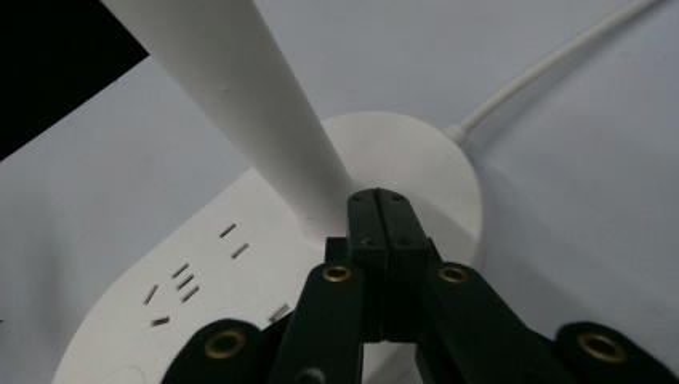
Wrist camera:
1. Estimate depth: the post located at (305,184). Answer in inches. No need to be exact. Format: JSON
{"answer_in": 4}
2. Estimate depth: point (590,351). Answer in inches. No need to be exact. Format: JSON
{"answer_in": 2}
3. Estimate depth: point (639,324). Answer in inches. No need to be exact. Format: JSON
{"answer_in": 4}
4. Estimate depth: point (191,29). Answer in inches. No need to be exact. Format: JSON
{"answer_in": 2}
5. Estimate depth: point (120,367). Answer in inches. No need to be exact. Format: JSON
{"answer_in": 5}
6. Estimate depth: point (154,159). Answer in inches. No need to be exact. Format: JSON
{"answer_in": 10}
